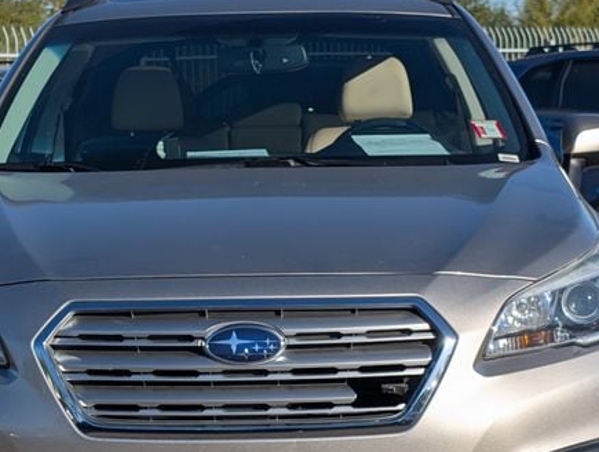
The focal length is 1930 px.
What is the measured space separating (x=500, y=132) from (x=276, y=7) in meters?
0.98

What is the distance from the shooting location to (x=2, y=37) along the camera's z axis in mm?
31679

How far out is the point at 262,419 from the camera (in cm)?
448

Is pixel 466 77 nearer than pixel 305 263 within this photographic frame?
No

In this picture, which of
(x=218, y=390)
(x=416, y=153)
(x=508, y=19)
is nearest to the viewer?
(x=218, y=390)

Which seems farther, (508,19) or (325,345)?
(508,19)

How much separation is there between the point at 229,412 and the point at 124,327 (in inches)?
12.6

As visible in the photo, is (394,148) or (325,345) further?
(394,148)

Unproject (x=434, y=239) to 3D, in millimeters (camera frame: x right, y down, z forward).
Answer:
(337, 33, 4828)

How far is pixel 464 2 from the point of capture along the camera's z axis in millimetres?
49595

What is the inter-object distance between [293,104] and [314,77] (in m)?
0.14

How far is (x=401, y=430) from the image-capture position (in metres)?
4.45

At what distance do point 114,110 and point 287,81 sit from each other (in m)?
0.58

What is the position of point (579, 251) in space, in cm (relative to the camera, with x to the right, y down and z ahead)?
(71, 6, 491)

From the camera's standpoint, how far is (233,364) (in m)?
4.49

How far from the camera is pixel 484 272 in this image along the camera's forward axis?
15.3 ft

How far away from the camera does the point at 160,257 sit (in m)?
4.70

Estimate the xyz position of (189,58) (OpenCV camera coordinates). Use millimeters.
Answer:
(-370, -562, 6461)

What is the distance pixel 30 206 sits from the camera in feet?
17.2

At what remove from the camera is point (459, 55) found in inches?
257

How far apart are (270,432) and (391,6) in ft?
8.27

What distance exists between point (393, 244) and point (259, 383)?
21.2 inches

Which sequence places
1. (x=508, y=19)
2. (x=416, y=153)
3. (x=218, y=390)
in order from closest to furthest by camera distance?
(x=218, y=390) < (x=416, y=153) < (x=508, y=19)
